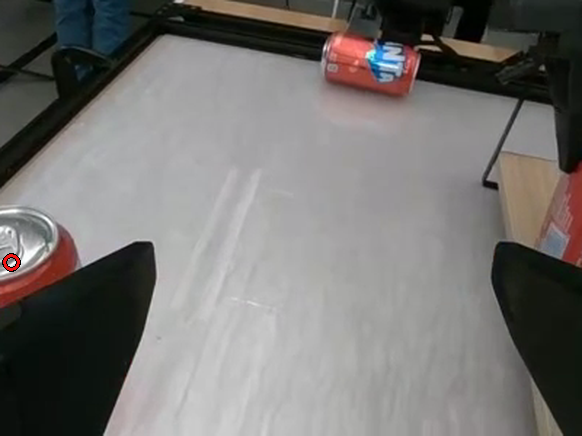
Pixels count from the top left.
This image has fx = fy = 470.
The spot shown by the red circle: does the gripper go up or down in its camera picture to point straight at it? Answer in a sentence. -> In the wrist camera frame, the gripper points at the spot shown by the red circle by going down.
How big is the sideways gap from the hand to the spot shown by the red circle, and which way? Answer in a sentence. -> To line the gripper up with the spot shown by the red circle, it needs to move 14.5 cm left.
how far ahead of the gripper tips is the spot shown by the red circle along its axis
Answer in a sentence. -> To be level with the spot shown by the red circle, the gripper must still advance 11.2 cm.
